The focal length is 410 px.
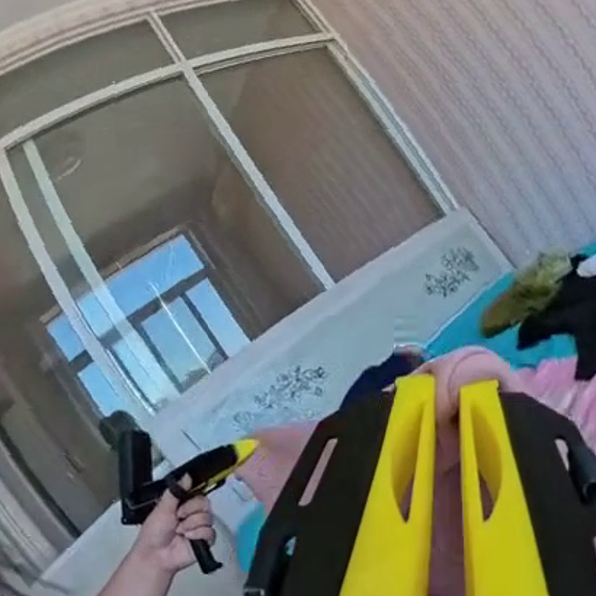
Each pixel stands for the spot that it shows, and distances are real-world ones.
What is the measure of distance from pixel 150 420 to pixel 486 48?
2.056m

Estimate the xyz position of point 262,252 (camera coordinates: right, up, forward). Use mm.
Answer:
(-162, 203, 1878)

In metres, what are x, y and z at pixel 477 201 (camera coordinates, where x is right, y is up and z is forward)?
(0.920, 0.549, 2.036)

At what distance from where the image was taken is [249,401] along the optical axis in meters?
1.495

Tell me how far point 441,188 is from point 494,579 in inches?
91.46

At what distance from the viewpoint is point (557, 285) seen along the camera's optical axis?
121.9cm

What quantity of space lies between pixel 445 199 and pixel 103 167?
170.8cm

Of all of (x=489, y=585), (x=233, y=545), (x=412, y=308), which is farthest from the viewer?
(x=412, y=308)

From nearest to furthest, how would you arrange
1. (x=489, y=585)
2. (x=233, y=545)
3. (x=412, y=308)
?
(x=489, y=585)
(x=233, y=545)
(x=412, y=308)

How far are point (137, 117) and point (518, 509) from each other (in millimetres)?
2206

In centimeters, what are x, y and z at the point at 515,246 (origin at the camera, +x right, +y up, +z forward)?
(112.7, 31.4, 197.3)

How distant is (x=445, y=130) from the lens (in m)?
1.982

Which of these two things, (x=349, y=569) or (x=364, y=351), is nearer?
(x=349, y=569)

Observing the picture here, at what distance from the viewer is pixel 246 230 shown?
6.196 ft

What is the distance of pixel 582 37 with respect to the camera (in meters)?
1.227

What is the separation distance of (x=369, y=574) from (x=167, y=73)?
2304mm

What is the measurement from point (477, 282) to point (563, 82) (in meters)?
1.040

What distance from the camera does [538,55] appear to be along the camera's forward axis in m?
1.419

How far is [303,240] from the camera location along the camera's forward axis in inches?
73.04

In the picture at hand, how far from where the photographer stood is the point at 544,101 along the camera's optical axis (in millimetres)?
1498

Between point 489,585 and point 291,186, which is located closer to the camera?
point 489,585

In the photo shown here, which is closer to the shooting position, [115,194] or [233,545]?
[233,545]

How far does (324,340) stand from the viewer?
5.369 ft
